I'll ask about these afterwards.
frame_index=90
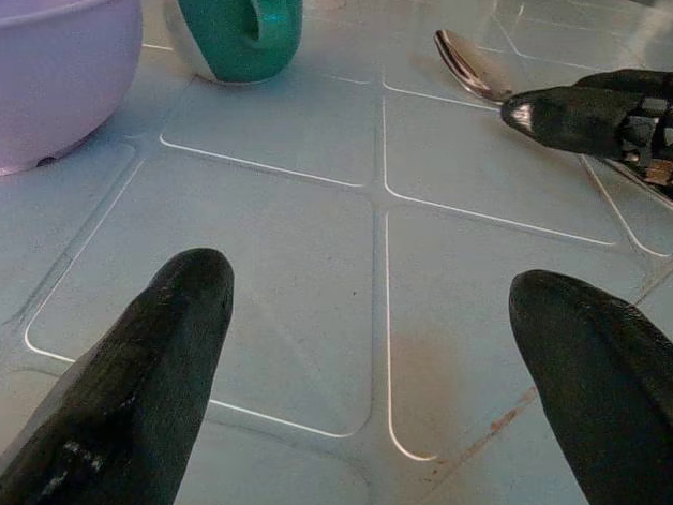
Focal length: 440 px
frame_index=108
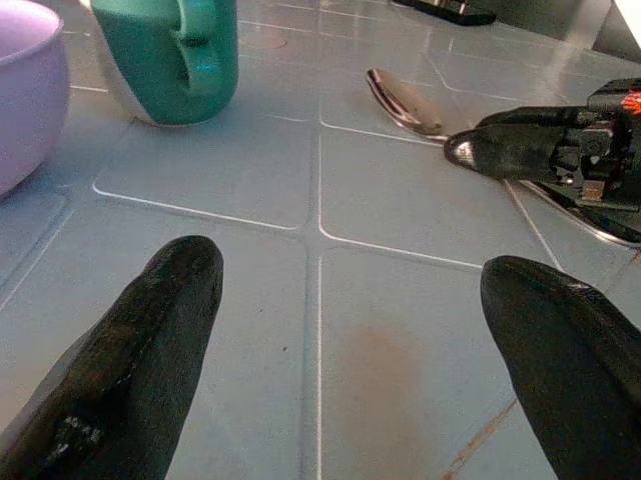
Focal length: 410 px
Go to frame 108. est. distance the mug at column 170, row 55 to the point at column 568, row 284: 0.19 m
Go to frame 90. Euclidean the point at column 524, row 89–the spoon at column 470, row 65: 0.05 m
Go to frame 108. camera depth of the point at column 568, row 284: 0.08 m
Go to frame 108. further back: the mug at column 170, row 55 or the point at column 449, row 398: The mug at column 170, row 55
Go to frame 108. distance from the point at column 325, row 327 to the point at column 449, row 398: 0.05 m
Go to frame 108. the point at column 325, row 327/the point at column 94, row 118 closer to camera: The point at column 325, row 327
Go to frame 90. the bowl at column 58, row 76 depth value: 0.14 m
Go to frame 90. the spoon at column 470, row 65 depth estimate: 0.26 m
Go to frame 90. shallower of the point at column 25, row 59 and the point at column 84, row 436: The point at column 84, row 436
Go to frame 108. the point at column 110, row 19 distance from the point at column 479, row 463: 0.23 m
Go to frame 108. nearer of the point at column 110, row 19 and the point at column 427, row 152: The point at column 110, row 19
